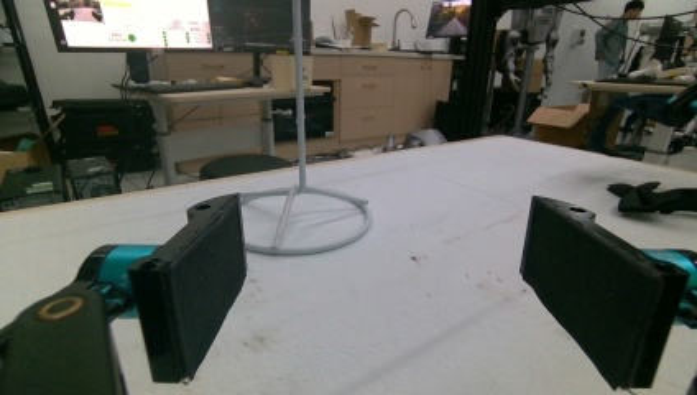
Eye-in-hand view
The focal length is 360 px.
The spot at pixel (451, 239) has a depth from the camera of 0.29 meters.
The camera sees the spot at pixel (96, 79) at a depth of 2.44 meters.
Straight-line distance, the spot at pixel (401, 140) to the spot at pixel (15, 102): 2.81 meters.
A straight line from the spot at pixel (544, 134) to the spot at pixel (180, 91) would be 2.02 meters long.
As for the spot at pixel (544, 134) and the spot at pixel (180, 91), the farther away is the spot at pixel (544, 134).
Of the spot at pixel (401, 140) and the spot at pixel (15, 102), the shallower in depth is the spot at pixel (15, 102).
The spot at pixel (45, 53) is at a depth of 2.27 meters.
